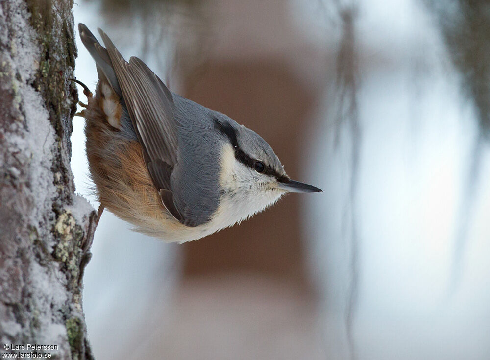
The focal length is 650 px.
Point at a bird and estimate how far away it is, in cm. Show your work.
Location: (171, 155)
Endpoints: (75, 80), (253, 213)
Apparent span = √((253 - 75)² + (213 - 80)²) = 222 px
Physical span ≈ 9.1 cm
Distance = focal length × physical span / apparent span = 650 × 9.1 / 222 = 26.6 cm
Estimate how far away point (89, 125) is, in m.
0.265
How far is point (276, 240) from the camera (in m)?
0.325
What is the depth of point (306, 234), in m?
0.319
